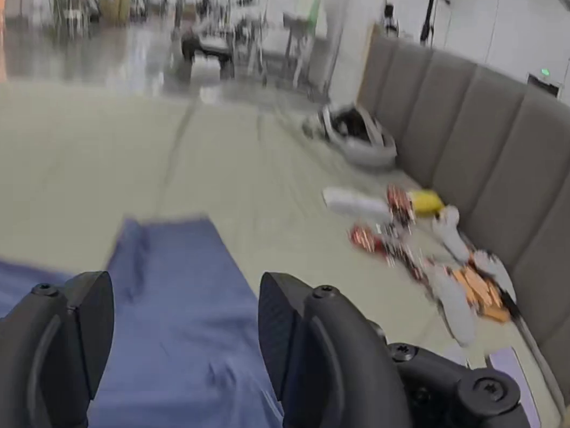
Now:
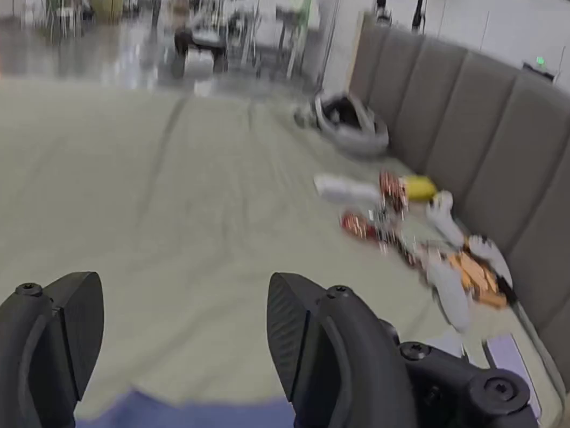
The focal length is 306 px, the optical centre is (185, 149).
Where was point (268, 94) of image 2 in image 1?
[276, 103]
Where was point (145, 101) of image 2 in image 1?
[152, 107]
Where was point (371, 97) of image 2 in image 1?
[379, 109]
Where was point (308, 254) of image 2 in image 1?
[317, 266]
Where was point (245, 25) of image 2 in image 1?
[252, 32]
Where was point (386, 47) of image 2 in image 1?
[395, 59]
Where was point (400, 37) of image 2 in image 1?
[409, 50]
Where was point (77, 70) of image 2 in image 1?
[83, 73]
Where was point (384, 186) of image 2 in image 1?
[391, 200]
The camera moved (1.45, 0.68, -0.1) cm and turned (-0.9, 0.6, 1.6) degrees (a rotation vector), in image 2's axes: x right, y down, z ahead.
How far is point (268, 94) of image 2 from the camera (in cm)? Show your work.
Same point in image 1: (276, 103)
Lens distortion: small
With the camera's turn undone = (276, 103) rotated by (0.9, -0.6, -1.6) degrees = (271, 96)
Shift in x = 271 − 268 = 3 px, too small to triangulate
Estimated depth ≈ 304.4 cm
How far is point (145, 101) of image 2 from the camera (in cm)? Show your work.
Same point in image 1: (152, 107)
Lens distortion: small
With the camera's turn undone = (152, 107) rotated by (0.9, -0.6, -1.6) degrees = (147, 103)
Shift in x = 147 − 145 = 2 px, too small to triangulate
Estimated depth ≈ 89.6 cm
